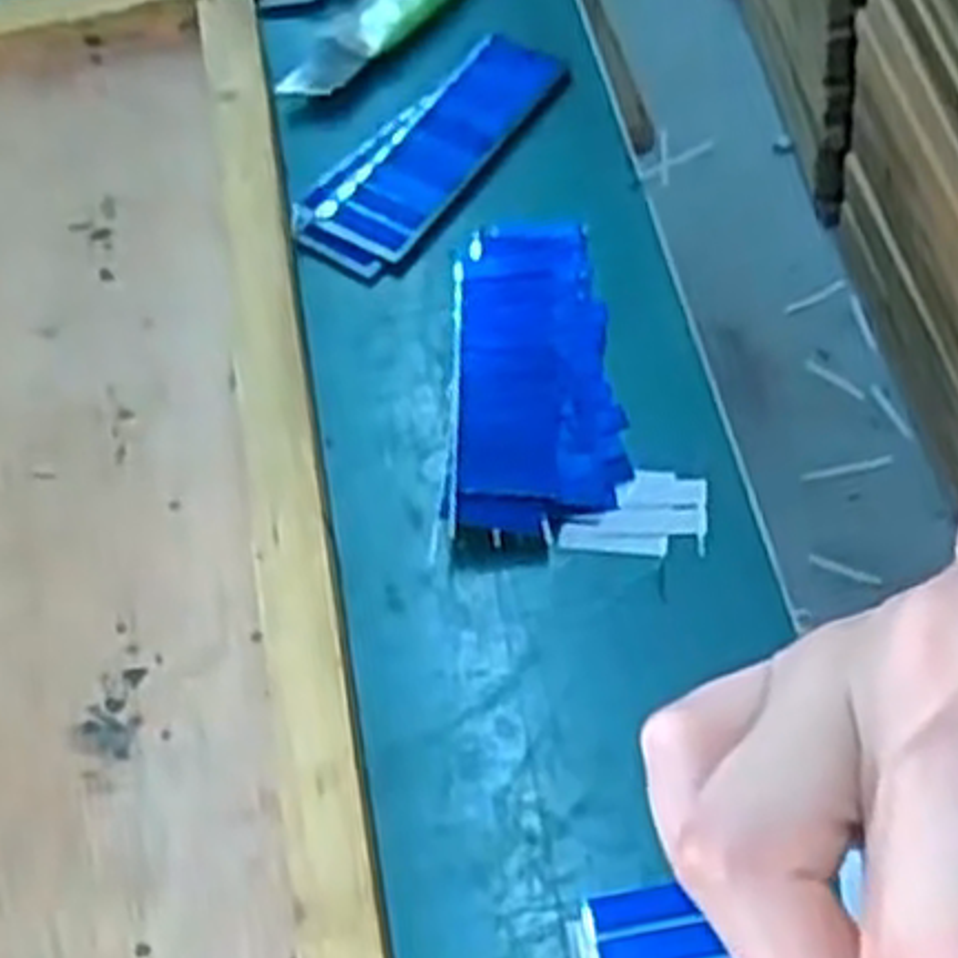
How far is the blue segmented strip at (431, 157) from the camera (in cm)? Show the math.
Opposite edges: (326, 261), (539, 50)
True size ≈ 8.8 cm
Size in pixels = √((539 - 326)² + (261 - 50)²) = 300 px
Focal length ≈ 1510 px
Distance = focal length · true size / size in pixels = 1510 · 8.8 / 300 = 44.3 cm
